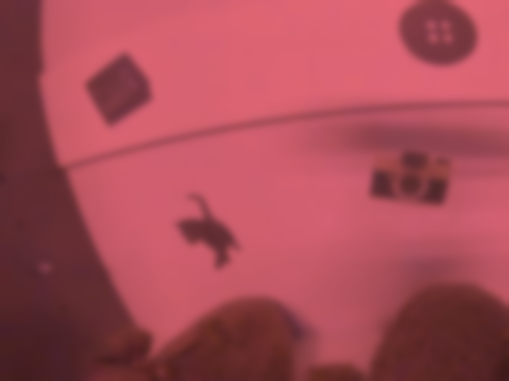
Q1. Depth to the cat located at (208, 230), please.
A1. I'd estimate 0.230 meters.

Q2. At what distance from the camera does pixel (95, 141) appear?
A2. I'd say 0.213 meters.

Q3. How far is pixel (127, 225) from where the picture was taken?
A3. Roughly 0.242 meters.

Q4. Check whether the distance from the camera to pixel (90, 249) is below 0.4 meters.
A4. Yes

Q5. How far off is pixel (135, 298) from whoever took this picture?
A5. It's about 0.266 meters away.

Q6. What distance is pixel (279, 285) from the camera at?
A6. About 0.233 meters.

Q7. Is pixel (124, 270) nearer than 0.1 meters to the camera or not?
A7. No

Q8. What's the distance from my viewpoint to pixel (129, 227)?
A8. Close to 0.243 meters.

